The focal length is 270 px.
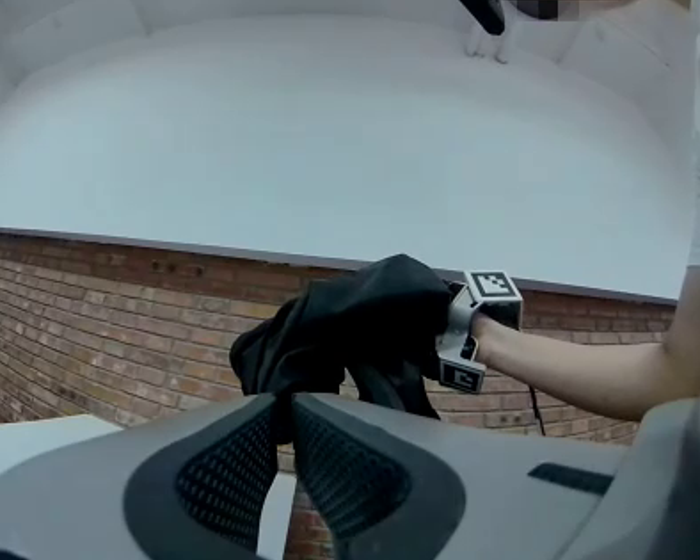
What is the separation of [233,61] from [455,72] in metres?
1.161

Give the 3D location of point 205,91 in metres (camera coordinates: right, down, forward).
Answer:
(-0.639, -0.908, 0.970)

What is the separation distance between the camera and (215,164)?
2.841 ft

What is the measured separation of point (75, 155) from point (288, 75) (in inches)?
45.38

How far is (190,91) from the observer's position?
0.962 m

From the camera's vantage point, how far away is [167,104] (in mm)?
929

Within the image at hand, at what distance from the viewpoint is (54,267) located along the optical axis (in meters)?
0.756

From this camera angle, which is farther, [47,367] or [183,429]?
[47,367]

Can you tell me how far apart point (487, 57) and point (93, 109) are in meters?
2.323

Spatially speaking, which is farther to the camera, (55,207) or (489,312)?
(55,207)

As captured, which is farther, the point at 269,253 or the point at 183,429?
the point at 269,253

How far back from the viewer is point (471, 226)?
93.2cm

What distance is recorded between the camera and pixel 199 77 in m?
0.995

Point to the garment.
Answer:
[349, 324]

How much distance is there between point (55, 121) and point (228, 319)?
67.36 inches

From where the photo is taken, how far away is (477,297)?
13.55 inches

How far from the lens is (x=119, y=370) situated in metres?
0.713

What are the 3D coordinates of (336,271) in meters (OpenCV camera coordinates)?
(-0.045, -0.030, 0.932)
